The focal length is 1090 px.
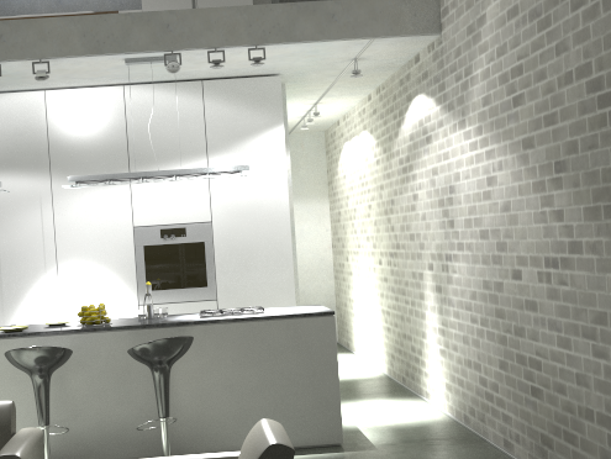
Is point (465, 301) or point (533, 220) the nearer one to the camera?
point (533, 220)

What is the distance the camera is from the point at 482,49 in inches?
290

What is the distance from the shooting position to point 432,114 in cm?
890

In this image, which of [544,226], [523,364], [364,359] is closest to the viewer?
[544,226]

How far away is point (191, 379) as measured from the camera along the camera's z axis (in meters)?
7.81

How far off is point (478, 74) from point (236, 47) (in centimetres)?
190

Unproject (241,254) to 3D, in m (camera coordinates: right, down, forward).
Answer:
(-0.58, 0.23, 9.75)

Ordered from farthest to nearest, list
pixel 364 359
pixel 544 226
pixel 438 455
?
pixel 364 359
pixel 438 455
pixel 544 226

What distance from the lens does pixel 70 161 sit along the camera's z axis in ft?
31.5

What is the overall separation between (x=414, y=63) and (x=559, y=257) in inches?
147

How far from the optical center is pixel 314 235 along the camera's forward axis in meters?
15.6

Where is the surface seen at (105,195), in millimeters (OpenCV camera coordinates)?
(-1777, -302, 9638)

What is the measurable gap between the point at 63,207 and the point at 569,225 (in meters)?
5.11

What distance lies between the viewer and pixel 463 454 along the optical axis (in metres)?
7.40

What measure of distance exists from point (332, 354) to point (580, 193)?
107 inches

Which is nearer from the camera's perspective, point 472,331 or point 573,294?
point 573,294

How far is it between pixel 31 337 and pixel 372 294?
544 centimetres

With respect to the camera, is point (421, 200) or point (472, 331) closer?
point (472, 331)

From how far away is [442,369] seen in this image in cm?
912

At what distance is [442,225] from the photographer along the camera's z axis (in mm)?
8801

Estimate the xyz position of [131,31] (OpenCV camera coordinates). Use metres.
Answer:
(-1.31, -1.49, 8.19)

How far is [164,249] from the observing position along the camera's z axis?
9.68 m

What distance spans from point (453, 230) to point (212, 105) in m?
2.59
